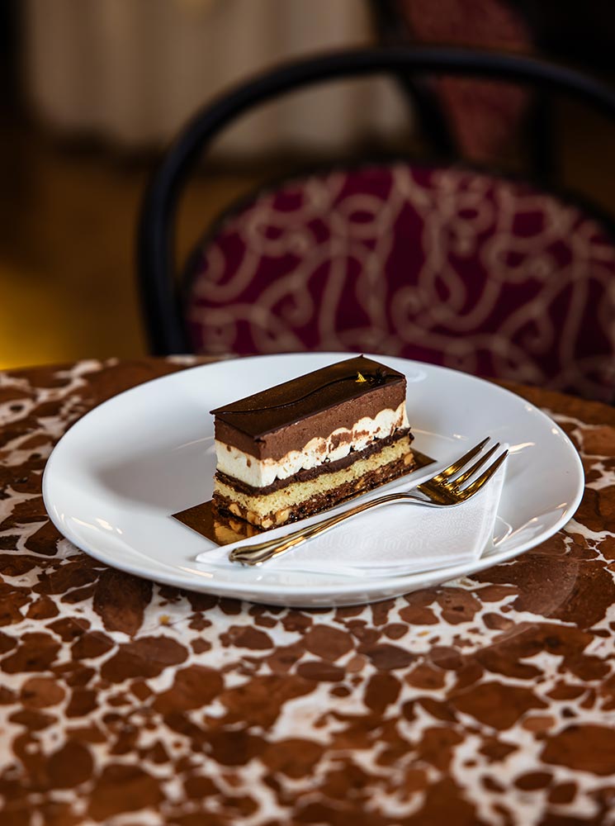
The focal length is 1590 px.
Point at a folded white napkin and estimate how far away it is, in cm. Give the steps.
Position in the image: (389, 534)
Edge pixels: (198, 562), (495, 517)
Size in the image = sqrt((495 - 198)**2 + (562 - 517)**2) = 300 px
Actual size ~ 11.7 cm
Depth = focal length * actual size / size in the image = 1590 * 11.7 / 300 = 62.0 cm
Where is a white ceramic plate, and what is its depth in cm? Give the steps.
Position in the image: (179, 468)
Edge pixels: (43, 485), (579, 464)
Size in the image = sqrt((579 - 43)**2 + (485 - 464)**2) = 536 px
Actual size ~ 22.7 cm
Depth = focal length * actual size / size in the image = 1590 * 22.7 / 536 = 67.3 cm
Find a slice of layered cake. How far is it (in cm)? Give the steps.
Position in the image: (312, 442)
Edge pixels: (215, 486), (404, 399)
Size in the image = sqrt((404 - 215)**2 + (486 - 399)**2) = 208 px
Actual size ~ 8.6 cm
Depth = focal length * actual size / size in the image = 1590 * 8.6 / 208 = 65.7 cm
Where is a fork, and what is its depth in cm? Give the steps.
Position in the image: (429, 491)
Edge pixels: (231, 560), (506, 456)
Size in the image = sqrt((506 - 231)**2 + (560 - 456)**2) = 294 px
Actual size ~ 12.0 cm
Depth = focal length * actual size / size in the image = 1590 * 12.0 / 294 = 64.9 cm
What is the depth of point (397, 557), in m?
0.61
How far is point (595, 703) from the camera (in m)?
0.55
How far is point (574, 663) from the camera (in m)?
0.57
